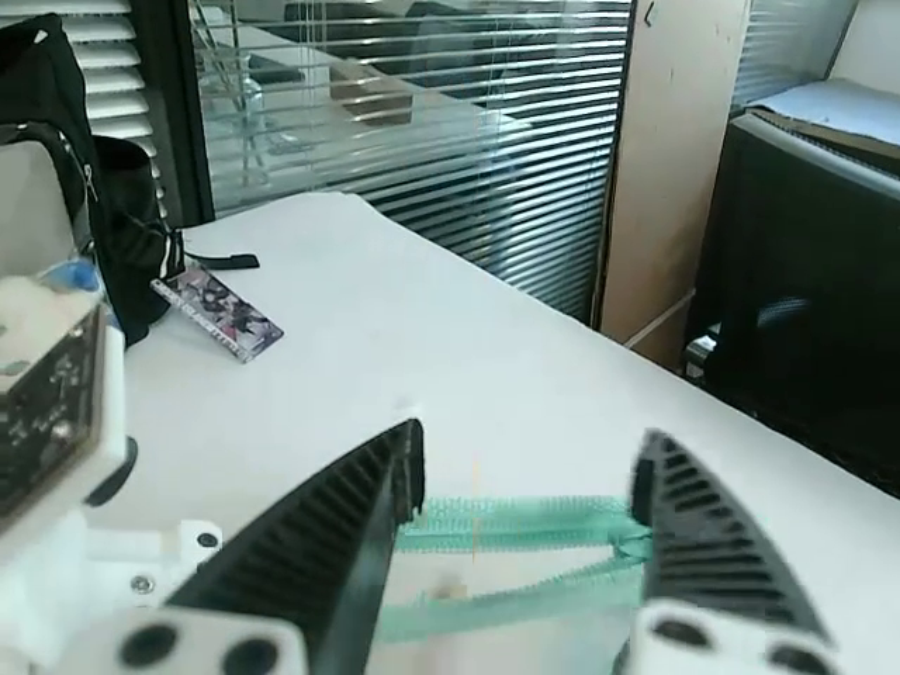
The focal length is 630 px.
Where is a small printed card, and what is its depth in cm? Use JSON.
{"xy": [220, 314], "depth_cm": 51.9}
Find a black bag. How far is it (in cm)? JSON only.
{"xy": [83, 184], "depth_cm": 42.1}
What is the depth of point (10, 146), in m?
0.377
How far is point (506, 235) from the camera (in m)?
1.082
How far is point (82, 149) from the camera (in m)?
0.422
